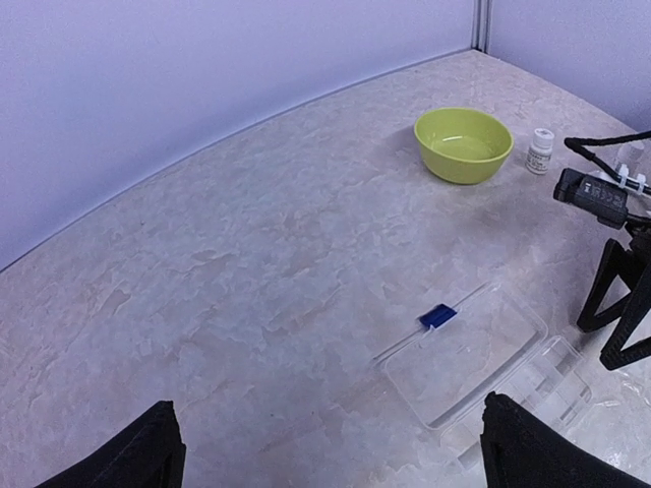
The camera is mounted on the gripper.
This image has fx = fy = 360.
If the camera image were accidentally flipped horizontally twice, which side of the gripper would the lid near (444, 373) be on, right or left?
right
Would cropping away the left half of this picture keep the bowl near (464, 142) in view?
yes
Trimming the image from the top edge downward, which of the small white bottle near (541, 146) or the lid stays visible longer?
the lid
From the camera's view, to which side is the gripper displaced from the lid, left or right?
left
